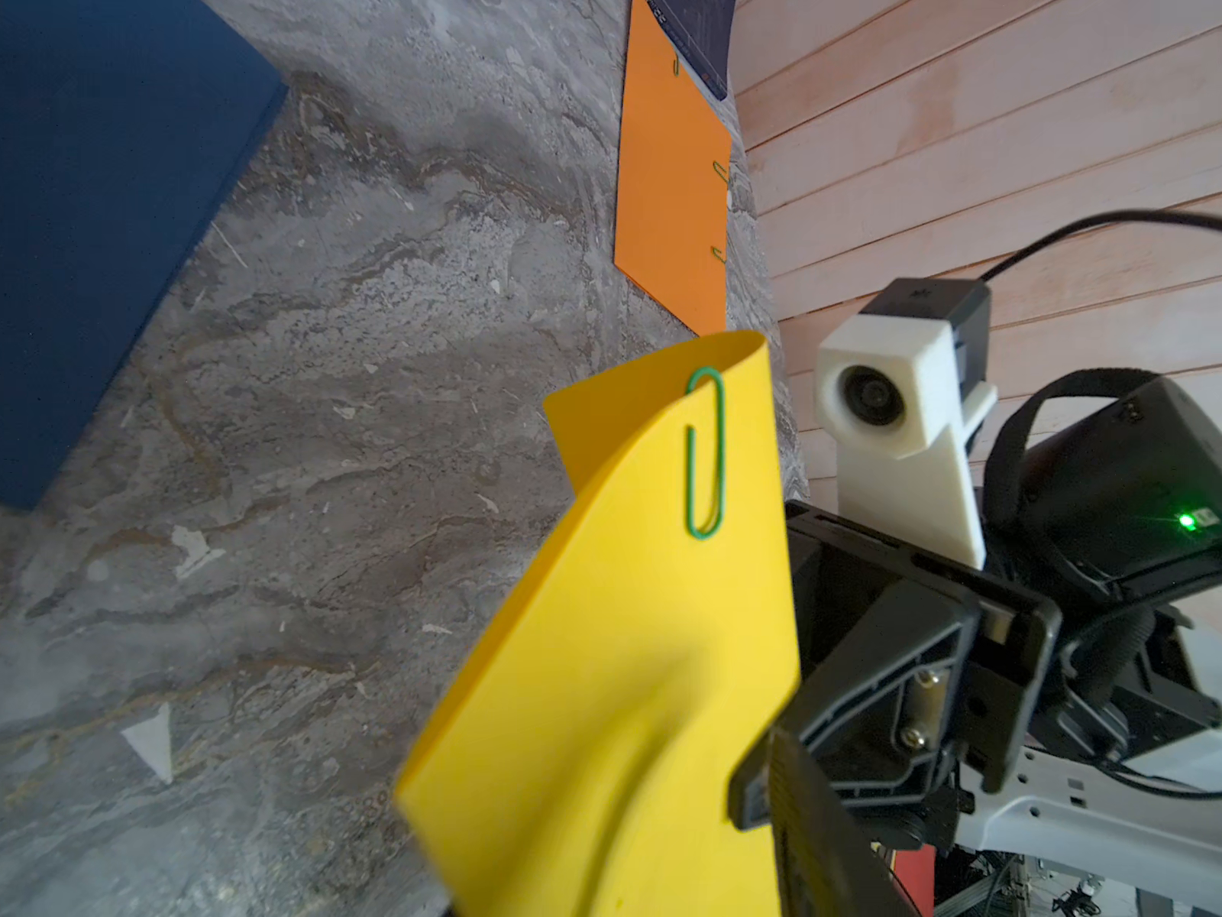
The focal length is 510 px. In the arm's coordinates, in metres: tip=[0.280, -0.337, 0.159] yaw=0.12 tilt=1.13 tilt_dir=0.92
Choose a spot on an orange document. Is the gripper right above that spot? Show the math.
Orange document: at (675, 138)
Going straight down, the gripper lands at: (656, 756)
Gap right in the image: about 0.191 m
Gap up in the image: about 0.355 m
Image right, in the arm's axes = (cos(yaw), sin(yaw)) = (cos(0.12), sin(0.12)) = (0.993, 0.120)
Image up, in the arm's axes = (-sin(yaw), cos(yaw)) = (-0.120, 0.993)
Move = gap right * image right + gap up * image up = 0.191 * (0.993, 0.120) + 0.355 * (-0.120, 0.993) = (0.147, 0.375) m
Goal = tip + move = (0.280, -0.337) + (0.147, 0.375) = (0.427, 0.038) m
Distance to move = sqrt(0.147^2 + 0.375^2) = 0.403 m
Lined up (within 0.02 m)? 0.403 >= 0.02, so no
